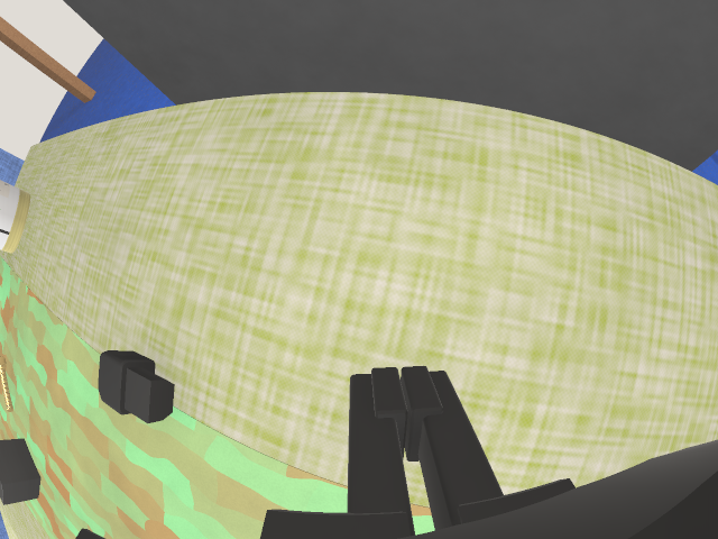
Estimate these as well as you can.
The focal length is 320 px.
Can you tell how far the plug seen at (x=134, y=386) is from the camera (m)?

0.091 metres

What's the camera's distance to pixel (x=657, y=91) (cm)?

19.0 centimetres

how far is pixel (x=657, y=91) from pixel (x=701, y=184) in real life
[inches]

10.3 inches

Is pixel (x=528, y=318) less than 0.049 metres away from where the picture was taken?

Nope

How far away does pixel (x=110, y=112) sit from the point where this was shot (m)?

1.740 metres

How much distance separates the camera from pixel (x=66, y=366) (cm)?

12.6 centimetres

